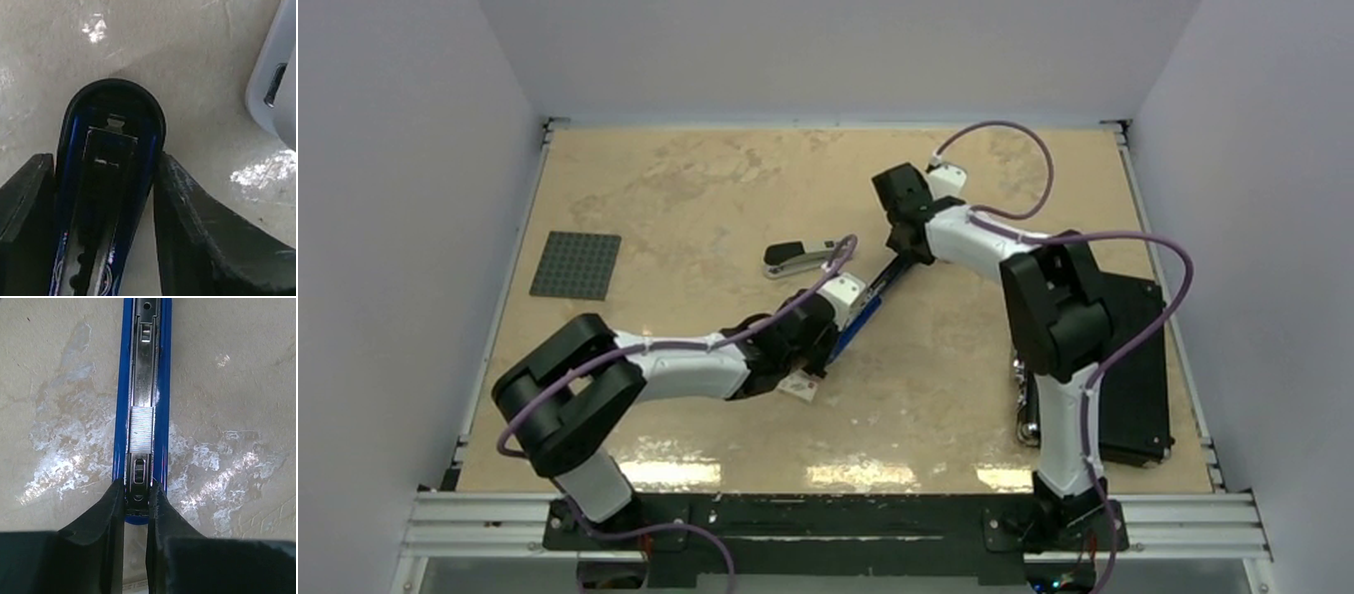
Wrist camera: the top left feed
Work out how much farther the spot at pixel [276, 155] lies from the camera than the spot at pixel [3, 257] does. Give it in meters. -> The gap is 0.087 m.
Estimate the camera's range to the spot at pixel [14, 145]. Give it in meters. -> About 0.163 m.
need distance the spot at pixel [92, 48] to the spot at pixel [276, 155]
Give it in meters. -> 0.068 m or so.
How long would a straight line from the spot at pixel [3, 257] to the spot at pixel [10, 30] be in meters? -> Roughly 0.097 m in a straight line.
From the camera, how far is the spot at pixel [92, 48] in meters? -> The spot at pixel [92, 48] sits about 0.155 m away.
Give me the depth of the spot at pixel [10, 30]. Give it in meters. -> Estimated at 0.153 m.
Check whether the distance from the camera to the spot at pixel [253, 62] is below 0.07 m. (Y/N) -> N
